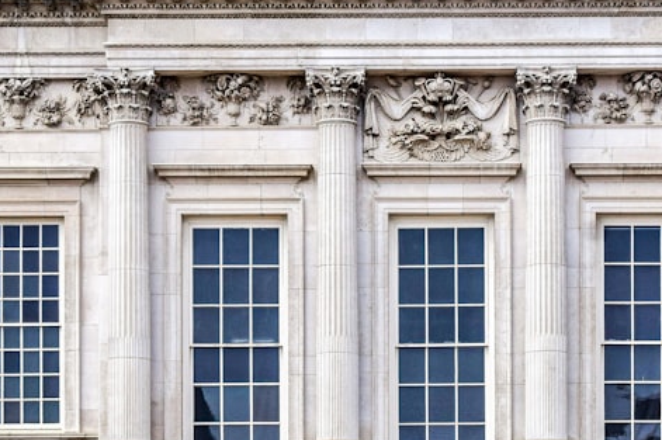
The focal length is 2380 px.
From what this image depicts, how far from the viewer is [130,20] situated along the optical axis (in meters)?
44.3

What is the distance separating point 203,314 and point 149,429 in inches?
94.3

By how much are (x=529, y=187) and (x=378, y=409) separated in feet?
16.2

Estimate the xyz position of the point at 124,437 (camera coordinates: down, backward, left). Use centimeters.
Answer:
(395, -4334, 374)

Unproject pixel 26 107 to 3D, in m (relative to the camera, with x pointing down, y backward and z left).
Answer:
(-2.10, -44.90, 5.70)

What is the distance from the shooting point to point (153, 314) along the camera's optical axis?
4416 centimetres

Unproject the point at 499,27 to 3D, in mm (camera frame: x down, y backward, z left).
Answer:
(-3553, -43921, -3111)

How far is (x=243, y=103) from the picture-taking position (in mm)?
44446

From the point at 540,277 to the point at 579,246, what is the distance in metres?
1.15

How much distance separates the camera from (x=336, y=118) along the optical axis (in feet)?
144

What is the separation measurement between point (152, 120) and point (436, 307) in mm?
6313

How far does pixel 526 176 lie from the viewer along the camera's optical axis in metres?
44.0

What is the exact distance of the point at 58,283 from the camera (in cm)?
4474

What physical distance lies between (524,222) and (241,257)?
533 centimetres

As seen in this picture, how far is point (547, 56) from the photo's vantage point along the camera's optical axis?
144ft

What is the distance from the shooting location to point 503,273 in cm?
4402

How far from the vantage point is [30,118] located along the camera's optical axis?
44.9m

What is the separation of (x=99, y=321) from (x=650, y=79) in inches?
439
